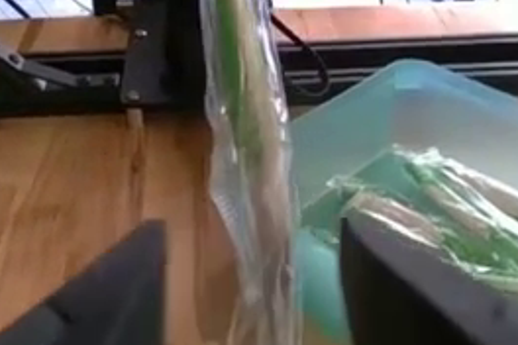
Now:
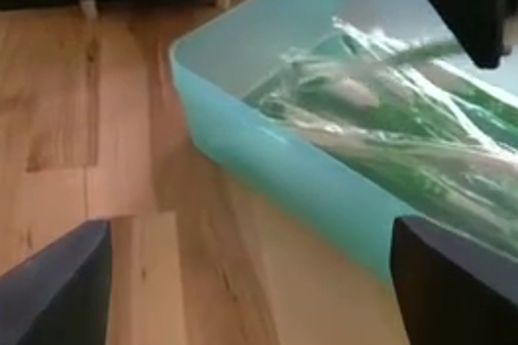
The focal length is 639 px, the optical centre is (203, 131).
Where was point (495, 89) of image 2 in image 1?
out of view
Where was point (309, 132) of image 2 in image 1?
hidden
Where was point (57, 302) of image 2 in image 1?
on the gripper
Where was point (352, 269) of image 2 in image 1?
out of view
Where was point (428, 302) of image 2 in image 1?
on the gripper
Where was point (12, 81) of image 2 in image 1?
[54, 189]
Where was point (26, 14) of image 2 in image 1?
[72, 121]
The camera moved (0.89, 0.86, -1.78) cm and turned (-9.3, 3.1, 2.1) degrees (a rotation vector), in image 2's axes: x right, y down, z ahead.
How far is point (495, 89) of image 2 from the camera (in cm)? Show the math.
Match in image 1: out of view, so can't triangulate
Depth by eye ≈ 40.4 cm
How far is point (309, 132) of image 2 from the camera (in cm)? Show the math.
Match in image 1: hidden, so can't triangulate
Depth by eye ≈ 39.6 cm
